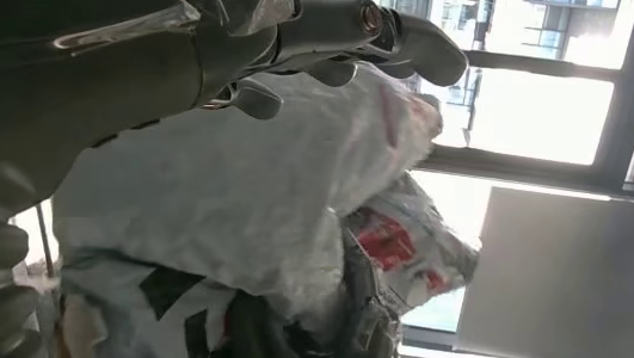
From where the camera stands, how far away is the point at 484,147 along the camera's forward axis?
203.5cm

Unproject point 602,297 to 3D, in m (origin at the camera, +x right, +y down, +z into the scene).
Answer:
(1.186, 0.493, 2.002)

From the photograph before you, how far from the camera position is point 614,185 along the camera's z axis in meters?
1.900

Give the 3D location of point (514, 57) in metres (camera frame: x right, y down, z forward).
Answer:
(0.751, -0.461, 1.910)

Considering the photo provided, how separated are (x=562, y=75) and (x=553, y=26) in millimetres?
184

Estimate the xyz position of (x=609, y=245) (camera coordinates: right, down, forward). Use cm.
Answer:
(117.5, 26.5, 194.1)

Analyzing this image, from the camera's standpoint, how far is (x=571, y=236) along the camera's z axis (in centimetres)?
196.6

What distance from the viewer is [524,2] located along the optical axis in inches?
72.95

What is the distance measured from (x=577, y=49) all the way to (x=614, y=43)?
129 mm

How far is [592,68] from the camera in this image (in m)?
1.835

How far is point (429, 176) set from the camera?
82.09 inches

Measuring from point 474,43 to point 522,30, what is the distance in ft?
0.591

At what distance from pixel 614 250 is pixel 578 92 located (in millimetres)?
651

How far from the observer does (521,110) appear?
1.955 m

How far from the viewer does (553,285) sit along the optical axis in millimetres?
2035

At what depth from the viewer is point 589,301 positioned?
2.019 metres
